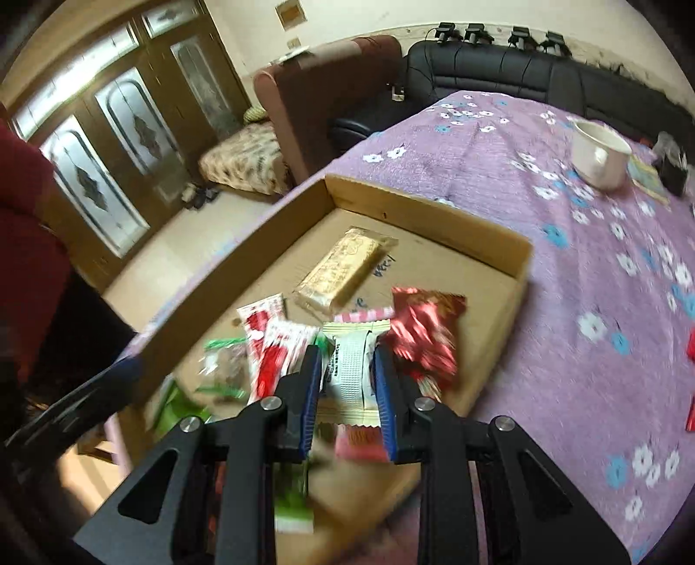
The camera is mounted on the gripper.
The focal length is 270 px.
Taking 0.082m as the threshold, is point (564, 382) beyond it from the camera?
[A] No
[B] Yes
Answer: B
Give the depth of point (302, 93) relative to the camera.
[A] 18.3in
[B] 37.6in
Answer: B
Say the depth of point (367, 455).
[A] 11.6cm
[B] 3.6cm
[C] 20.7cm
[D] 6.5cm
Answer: A
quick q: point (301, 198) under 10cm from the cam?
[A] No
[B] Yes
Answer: A
